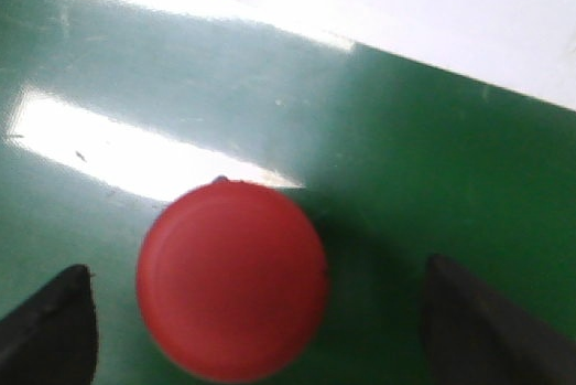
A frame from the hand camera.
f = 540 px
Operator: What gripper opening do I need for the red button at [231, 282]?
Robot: 4.3 centimetres
